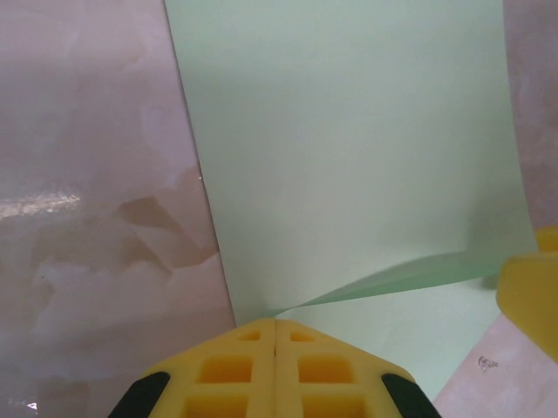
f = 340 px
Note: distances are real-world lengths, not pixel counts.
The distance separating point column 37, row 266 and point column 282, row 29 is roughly 86mm.
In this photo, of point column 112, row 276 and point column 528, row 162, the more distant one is point column 528, row 162.
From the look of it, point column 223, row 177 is 91mm from the camera.
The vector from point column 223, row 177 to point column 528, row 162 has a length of 124mm.
